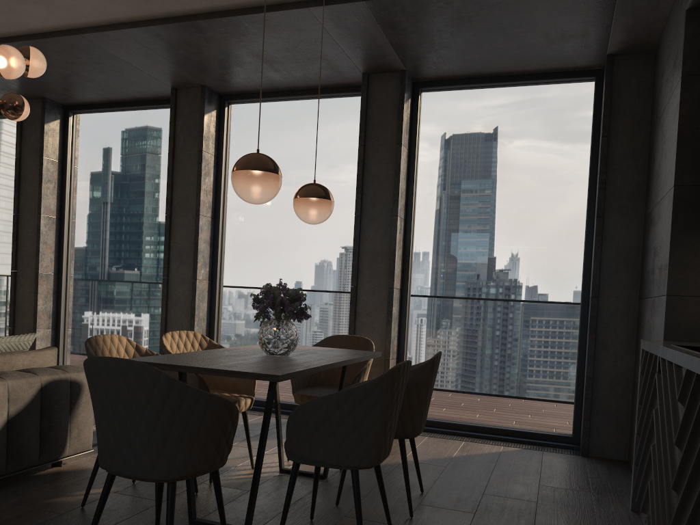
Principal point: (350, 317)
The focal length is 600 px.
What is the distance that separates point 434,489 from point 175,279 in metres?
3.40

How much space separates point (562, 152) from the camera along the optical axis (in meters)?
4.87

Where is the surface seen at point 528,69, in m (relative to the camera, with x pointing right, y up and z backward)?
(1.43, 1.99, -4.84)

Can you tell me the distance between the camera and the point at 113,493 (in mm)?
3173

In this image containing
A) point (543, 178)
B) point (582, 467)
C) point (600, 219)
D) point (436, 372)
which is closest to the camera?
point (436, 372)

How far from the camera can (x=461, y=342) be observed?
5.15 m

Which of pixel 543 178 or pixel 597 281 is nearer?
pixel 597 281

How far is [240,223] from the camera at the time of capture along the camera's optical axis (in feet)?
19.2

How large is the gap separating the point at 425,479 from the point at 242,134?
378cm

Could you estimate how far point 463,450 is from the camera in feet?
14.9

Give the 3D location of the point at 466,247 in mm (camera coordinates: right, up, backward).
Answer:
(990, 601, -5129)

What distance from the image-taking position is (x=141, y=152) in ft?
20.4

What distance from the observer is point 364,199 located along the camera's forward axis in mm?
5143

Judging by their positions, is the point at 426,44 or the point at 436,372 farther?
the point at 426,44

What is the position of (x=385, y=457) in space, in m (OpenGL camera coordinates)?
(0.16, -0.61, -2.62)

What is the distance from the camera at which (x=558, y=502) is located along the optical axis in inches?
135

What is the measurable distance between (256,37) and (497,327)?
2962mm

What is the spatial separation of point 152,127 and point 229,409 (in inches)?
187

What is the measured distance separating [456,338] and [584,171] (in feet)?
5.51

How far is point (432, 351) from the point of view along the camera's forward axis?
523 cm

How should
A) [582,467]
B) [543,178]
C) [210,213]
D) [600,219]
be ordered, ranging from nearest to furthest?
1. [582,467]
2. [600,219]
3. [543,178]
4. [210,213]

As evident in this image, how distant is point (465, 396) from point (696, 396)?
3115mm

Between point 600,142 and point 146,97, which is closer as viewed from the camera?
point 600,142
